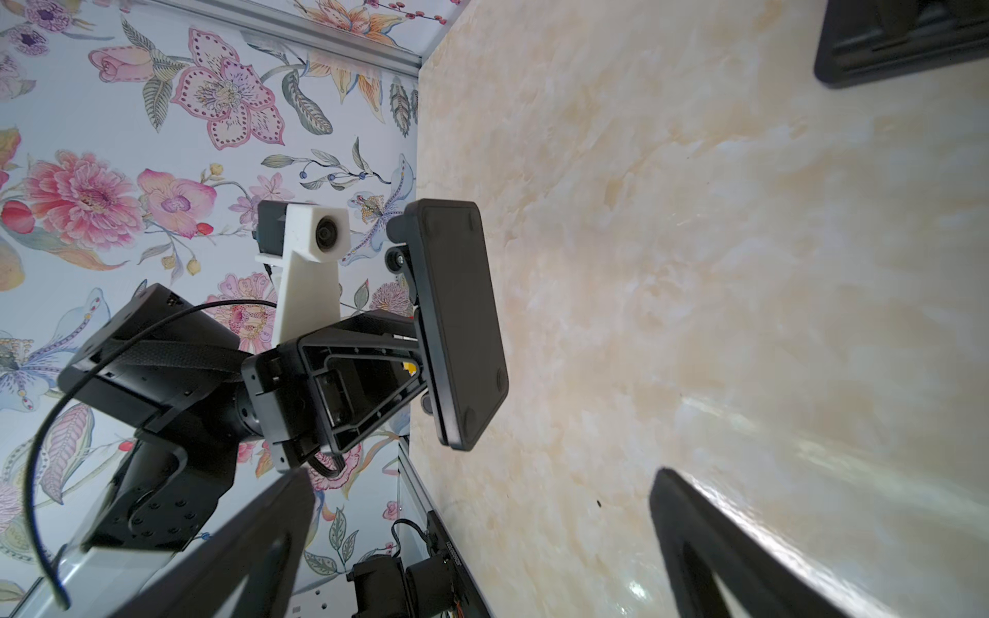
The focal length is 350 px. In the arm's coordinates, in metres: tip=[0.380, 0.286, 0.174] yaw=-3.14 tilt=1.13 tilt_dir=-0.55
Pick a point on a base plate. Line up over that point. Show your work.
Base plate: pixel (459, 320)
Going straight down, the gripper lands at: (767, 413)
Error right in the image ≈ -0.058 m
Error up in the image ≈ 0.043 m
Image right, in the arm's axes = (cos(yaw), sin(yaw)) = (cos(-3.14), sin(-3.14)) = (-1.000, -0.002)
Image up, in the arm's axes = (-sin(yaw), cos(yaw)) = (0.002, -1.000)
Move = error right × image right + error up × image up = -0.058 × (-1.000, -0.002) + 0.043 × (0.002, -1.000) = (0.058, -0.043) m
Target = tip + move = (0.380, 0.286) + (0.058, -0.043) = (0.438, 0.243) m
Length of the move = √(0.058² + (-0.043)²) = 0.072 m
Lined up before the move (within 0.02 m)? 0.072 ≥ 0.02, so no
